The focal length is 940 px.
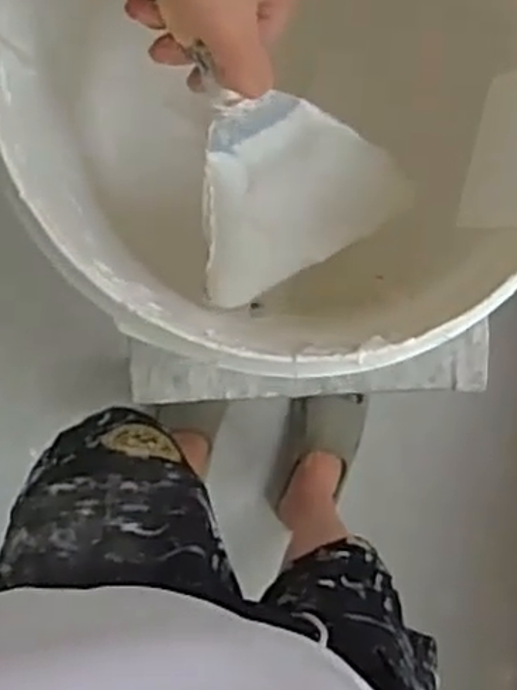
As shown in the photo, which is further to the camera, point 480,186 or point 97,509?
point 97,509

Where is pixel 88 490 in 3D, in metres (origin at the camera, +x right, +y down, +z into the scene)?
(-0.135, 0.116, 0.789)

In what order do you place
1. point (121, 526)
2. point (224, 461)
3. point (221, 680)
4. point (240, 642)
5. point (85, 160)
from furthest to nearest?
point (224, 461)
point (121, 526)
point (85, 160)
point (240, 642)
point (221, 680)

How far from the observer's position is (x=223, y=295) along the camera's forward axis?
1.689 ft

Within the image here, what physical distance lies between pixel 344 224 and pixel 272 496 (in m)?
0.983

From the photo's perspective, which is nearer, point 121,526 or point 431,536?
point 121,526

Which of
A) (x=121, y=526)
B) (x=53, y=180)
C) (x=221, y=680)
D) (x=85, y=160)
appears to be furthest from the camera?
(x=121, y=526)

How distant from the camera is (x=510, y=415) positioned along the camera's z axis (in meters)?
1.469

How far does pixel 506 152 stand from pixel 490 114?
36 mm

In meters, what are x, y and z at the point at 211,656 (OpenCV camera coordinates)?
(-0.017, 0.118, 0.374)

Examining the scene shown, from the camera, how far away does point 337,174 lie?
0.503 meters

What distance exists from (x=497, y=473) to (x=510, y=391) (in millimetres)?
133

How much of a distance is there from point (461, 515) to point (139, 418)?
0.701 metres

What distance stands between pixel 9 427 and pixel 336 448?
0.496 meters

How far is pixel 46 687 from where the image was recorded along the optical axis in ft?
0.938

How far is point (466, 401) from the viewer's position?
1463mm

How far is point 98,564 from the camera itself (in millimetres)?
658

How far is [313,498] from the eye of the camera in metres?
1.342

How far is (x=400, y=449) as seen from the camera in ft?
4.828

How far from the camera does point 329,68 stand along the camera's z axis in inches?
26.64

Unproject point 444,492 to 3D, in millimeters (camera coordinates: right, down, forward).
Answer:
(295, 232, 1484)

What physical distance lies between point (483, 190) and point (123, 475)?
430 mm
